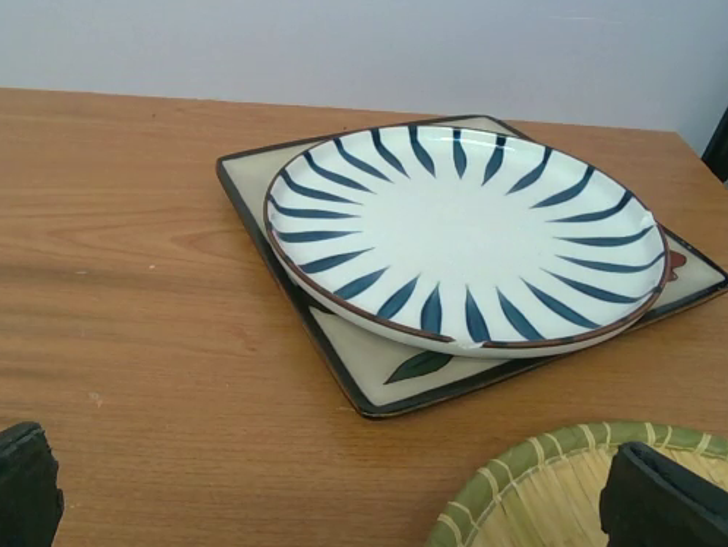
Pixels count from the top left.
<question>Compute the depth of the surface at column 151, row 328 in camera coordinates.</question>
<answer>about 26.0 cm</answer>
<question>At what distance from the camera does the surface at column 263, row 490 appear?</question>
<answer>about 20.4 cm</answer>
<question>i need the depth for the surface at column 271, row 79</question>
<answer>about 45.1 cm</answer>
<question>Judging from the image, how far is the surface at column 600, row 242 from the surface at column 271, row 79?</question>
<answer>about 28.0 cm</answer>
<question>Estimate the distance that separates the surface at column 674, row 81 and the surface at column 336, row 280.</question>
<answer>about 34.7 cm</answer>
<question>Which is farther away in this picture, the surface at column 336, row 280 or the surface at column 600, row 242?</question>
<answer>the surface at column 600, row 242</answer>
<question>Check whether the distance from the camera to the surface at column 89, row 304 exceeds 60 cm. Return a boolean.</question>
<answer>false</answer>
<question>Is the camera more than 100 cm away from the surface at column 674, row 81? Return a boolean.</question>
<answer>false</answer>
